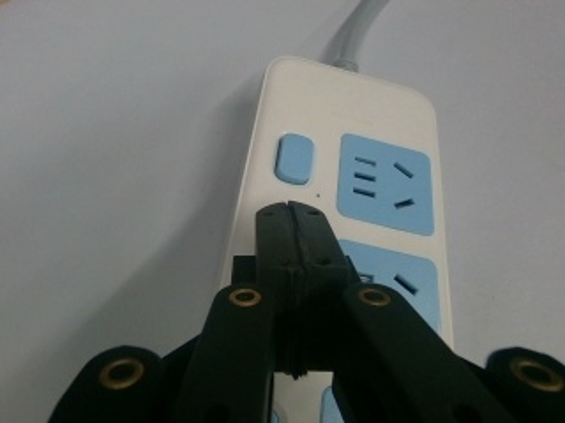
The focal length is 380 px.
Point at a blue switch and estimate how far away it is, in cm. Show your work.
Pixel: (295, 159)
Edges: (278, 156), (311, 162)
Apparent span = sqrt((311 - 278)^2 + (162 - 156)^2) = 34 px
Real span: about 1.1 cm
Depth = focal length * real span / apparent span = 380 * 1.1 / 34 = 12.3 cm
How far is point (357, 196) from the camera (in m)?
0.126
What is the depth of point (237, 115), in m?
0.168
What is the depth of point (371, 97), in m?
0.148
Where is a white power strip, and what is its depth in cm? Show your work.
Pixel: (354, 113)
Edges: (247, 169), (442, 218)
Apparent span = sqrt((442 - 247)^2 + (218 - 169)^2) = 201 px
Real span: about 6.8 cm
Depth = focal length * real span / apparent span = 380 * 6.8 / 201 = 12.9 cm
